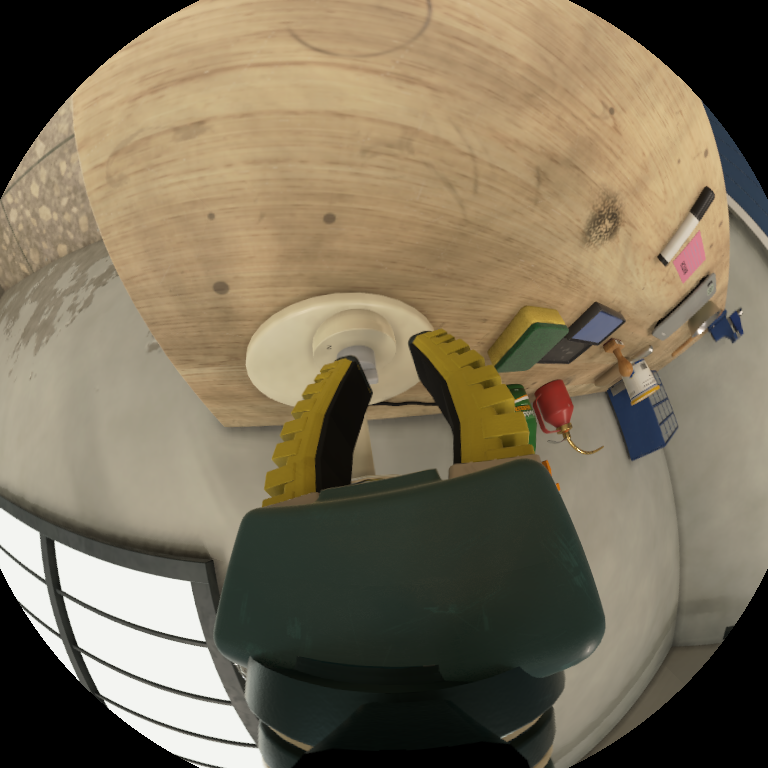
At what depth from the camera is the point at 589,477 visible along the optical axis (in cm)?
53.9

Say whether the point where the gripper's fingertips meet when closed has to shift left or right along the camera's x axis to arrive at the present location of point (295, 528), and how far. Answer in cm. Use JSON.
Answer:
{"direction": "left", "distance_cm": 2.3}

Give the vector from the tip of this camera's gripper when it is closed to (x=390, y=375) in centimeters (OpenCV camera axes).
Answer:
(0.4, -0.1, 12.3)

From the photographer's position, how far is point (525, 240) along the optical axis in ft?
0.534

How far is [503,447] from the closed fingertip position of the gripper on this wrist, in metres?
0.084

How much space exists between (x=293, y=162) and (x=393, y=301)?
0.431 feet

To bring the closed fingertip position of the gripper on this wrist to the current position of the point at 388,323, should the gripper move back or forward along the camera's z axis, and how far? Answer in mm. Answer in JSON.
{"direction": "forward", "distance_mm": 66}

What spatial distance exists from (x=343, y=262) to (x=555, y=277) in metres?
0.206

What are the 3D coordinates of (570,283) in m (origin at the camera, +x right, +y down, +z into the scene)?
(0.201, -0.109, 0.211)

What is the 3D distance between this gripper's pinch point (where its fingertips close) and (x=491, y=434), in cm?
8.2

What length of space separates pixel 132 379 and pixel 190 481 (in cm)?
28.2

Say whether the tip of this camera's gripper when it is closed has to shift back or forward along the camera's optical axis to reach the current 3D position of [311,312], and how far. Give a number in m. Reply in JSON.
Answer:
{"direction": "forward", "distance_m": 0.044}

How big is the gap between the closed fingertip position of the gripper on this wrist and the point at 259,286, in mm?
119

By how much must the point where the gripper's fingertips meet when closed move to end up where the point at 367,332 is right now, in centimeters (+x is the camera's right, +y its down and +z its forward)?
(-1.5, -3.0, 4.5)

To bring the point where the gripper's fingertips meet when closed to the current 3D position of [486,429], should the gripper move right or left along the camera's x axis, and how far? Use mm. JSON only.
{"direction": "right", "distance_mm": 26}

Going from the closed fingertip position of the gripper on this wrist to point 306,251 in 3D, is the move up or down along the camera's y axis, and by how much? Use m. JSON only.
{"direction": "up", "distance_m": 0.081}

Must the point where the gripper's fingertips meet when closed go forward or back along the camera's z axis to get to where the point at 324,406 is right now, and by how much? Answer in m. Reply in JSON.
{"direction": "back", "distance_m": 0.033}

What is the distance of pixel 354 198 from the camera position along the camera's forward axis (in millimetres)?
124

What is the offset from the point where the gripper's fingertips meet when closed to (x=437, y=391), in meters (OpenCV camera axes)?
(0.020, 0.011, -0.032)

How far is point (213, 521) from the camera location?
1.030ft
